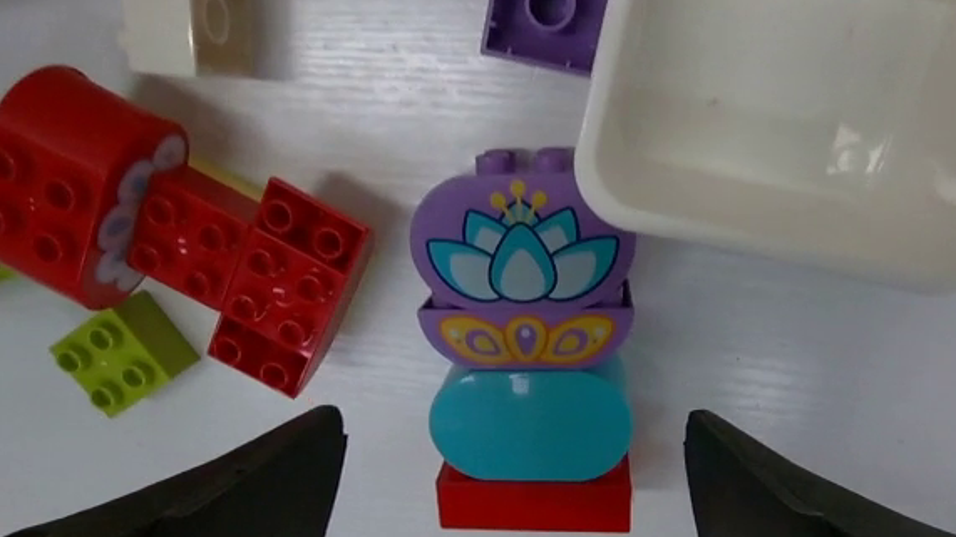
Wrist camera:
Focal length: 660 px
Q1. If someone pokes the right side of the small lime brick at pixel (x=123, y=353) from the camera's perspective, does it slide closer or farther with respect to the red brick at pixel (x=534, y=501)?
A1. Farther

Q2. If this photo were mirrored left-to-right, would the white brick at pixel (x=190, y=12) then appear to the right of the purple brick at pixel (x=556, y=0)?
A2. Yes

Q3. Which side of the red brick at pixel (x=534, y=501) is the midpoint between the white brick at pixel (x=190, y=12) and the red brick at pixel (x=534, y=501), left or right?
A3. Left

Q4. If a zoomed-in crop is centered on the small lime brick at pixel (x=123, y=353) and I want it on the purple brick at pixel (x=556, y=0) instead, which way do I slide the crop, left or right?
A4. Right

